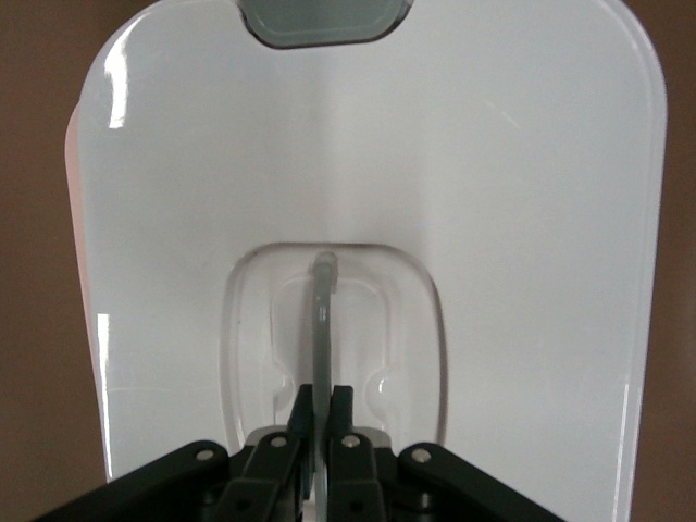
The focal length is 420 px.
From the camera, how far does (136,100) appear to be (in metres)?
0.168

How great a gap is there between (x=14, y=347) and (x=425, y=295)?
1.382ft

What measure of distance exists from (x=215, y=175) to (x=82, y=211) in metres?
0.062

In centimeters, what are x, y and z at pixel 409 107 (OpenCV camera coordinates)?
(2.2, -6.0, 16.0)

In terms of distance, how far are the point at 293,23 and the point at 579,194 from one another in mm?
126

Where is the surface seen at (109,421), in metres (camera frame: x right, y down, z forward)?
(-0.111, 0.071, 0.191)

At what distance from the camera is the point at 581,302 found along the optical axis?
16.6 cm

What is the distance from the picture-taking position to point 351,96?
16.1 cm

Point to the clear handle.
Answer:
[323,327]

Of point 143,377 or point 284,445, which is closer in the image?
point 284,445

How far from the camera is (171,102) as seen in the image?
167 millimetres

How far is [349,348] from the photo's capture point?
0.179 metres

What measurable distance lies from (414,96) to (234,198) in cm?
8.2

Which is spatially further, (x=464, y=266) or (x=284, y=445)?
(x=464, y=266)

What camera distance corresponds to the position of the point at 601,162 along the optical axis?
0.517 feet

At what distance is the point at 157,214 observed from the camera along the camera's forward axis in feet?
0.580

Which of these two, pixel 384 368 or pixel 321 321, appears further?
pixel 384 368

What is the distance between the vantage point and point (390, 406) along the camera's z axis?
18.3 cm
